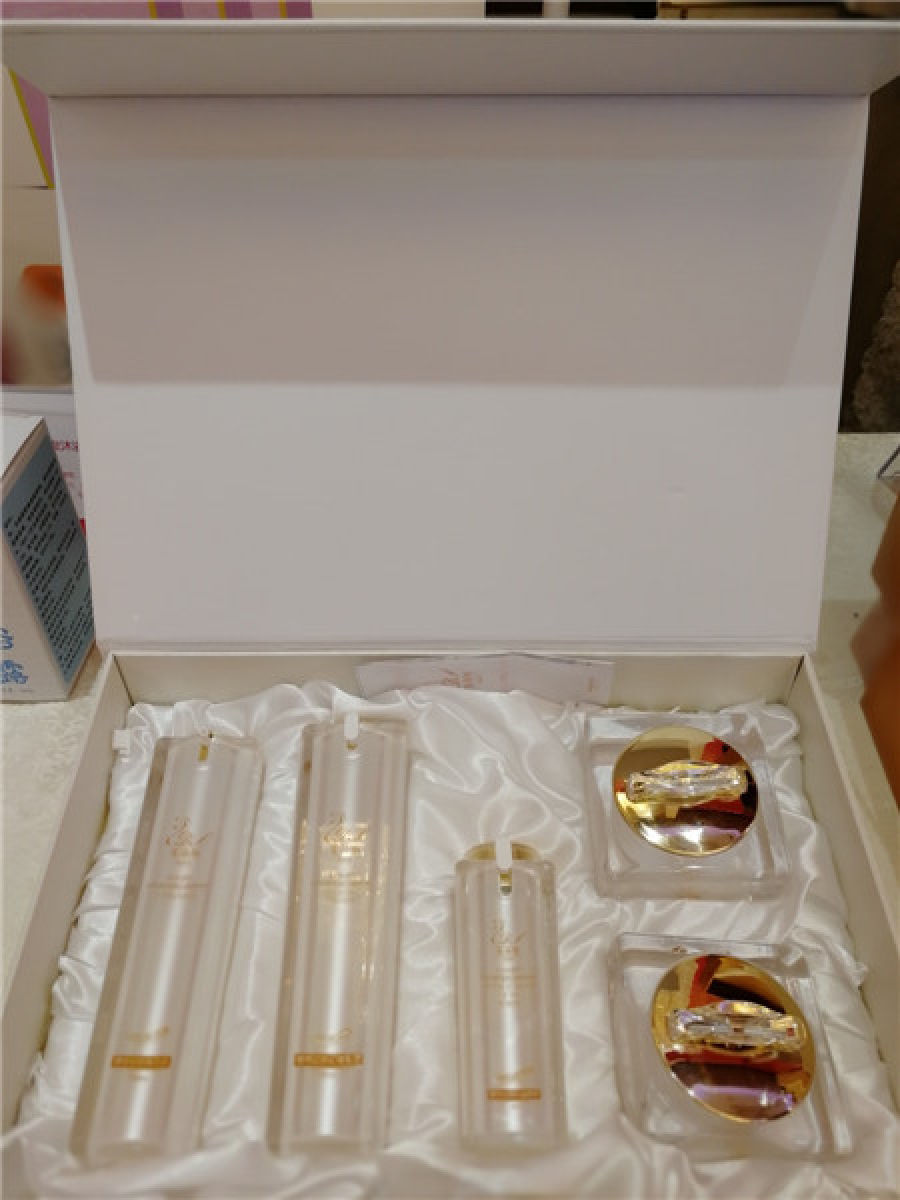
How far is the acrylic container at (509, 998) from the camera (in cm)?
35.6
